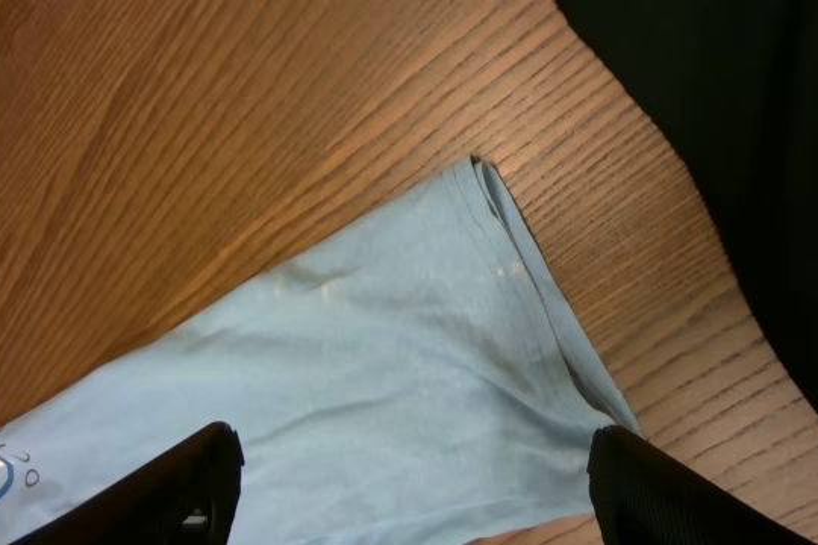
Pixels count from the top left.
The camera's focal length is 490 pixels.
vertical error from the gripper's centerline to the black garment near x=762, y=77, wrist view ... 6 centimeters up
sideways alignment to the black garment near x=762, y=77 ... 13 centimeters right
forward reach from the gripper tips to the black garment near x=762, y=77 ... 13 centimeters
